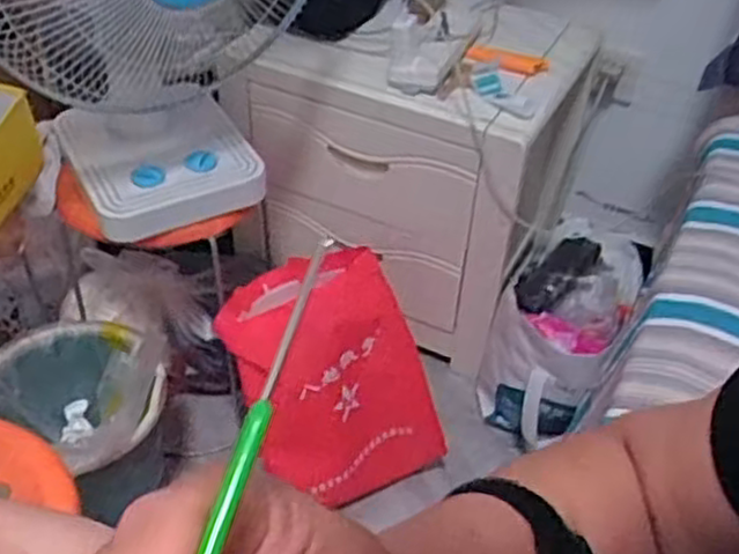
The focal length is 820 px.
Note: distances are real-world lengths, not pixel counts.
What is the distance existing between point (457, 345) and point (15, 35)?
0.884 meters

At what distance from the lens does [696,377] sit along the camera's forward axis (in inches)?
30.66

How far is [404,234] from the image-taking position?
4.319 feet

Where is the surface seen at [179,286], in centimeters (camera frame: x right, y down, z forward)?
(-30.8, 1.5, 132.6)

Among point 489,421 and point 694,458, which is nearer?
point 694,458

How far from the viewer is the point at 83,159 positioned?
106.3 cm

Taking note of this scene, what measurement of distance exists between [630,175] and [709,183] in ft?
2.175

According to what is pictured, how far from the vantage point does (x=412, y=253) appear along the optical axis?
4.405ft

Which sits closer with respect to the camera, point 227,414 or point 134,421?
point 134,421

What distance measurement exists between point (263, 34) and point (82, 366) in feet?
2.066

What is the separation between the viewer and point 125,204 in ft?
3.336

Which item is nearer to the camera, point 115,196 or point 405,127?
point 115,196

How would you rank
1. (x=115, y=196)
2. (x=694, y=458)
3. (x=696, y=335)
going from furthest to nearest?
(x=115, y=196) > (x=696, y=335) > (x=694, y=458)

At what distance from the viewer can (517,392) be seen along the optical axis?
1298 mm

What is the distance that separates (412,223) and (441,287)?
0.435 ft

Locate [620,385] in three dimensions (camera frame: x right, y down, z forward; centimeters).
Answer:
(24.1, 10.4, 78.2)

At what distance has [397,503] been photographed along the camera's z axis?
1.268m

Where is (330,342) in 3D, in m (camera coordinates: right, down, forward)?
(-0.051, 0.086, 1.064)

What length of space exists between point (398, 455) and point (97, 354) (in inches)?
18.21

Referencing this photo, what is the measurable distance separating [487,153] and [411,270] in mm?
267

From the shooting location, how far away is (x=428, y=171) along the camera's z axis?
1.229 meters

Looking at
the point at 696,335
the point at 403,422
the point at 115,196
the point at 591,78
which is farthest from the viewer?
the point at 591,78

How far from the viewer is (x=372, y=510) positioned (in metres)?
1.263
